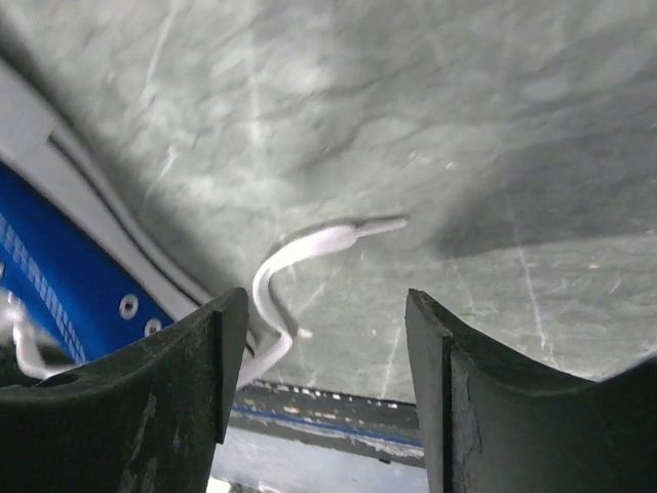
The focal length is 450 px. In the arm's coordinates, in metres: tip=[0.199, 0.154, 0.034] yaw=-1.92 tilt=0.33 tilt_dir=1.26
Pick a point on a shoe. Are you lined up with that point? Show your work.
Shoe: at (10, 197)
Where the gripper would land: (351, 243)
Offset right in the picture: about -0.105 m
Offset up in the picture: about 0.026 m
Picture right, in the arm's axes = (cos(yaw), sin(yaw)) = (cos(-1.92), sin(-1.92)) = (-0.342, -0.940)
Picture up, in the arm's axes = (-sin(yaw), cos(yaw)) = (0.940, -0.342)
Move = offset right * picture right + offset up * picture up = -0.105 * (-0.342, -0.940) + 0.026 * (0.940, -0.342) = (0.060, 0.090) m
Target = tip + move = (0.199, 0.154) + (0.060, 0.090) = (0.259, 0.244) m
Distance to move = sqrt(0.060^2 + 0.090^2) = 0.108 m
Lined up (within 0.02 m)? 0.108 >= 0.02, so no
